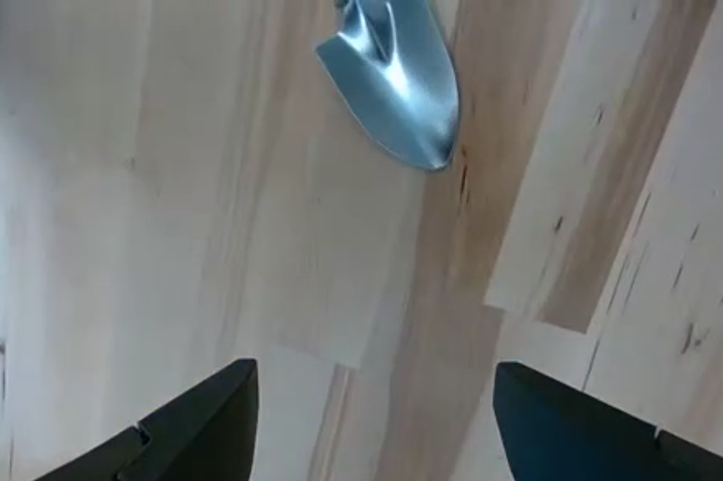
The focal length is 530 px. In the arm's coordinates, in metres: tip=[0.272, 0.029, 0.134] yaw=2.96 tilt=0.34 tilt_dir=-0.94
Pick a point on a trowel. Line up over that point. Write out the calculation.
Trowel: pixel (383, 56)
Spot straight below the gripper: (425, 307)
Offset right in the picture ≈ -0.017 m
Offset up in the picture ≈ 0.106 m
Picture right, in the arm's axes = (cos(yaw), sin(yaw)) = (cos(2.96), sin(2.96)) = (-0.984, 0.181)
Picture up, in the arm's axes = (-sin(yaw), cos(yaw)) = (-0.181, -0.984)
Move = offset right × picture right + offset up × picture up = -0.017 × (-0.984, 0.181) + 0.106 × (-0.181, -0.984) = (-0.002, -0.107) m
Goal = tip + move = (0.272, 0.029) + (-0.002, -0.107) = (0.270, -0.078) m
Length of the move = √((-0.002)² + (-0.107)²) = 0.107 m
Lined up before moving (within 0.02 m)? 0.107 ≥ 0.02, so no
